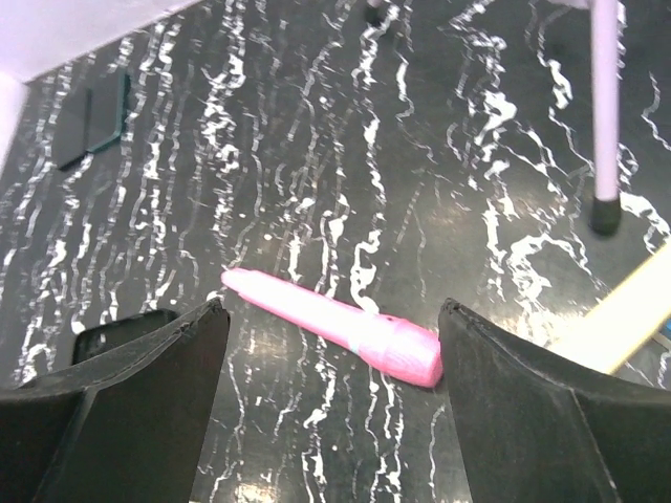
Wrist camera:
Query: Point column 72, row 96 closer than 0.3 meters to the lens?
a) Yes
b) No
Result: b)
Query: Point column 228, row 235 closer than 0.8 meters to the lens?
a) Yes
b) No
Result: a)
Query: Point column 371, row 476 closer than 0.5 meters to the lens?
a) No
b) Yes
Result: b)
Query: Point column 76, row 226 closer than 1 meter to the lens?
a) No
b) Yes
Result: b)
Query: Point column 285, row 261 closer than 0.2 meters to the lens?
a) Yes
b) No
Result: b)
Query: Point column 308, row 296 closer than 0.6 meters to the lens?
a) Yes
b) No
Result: a)
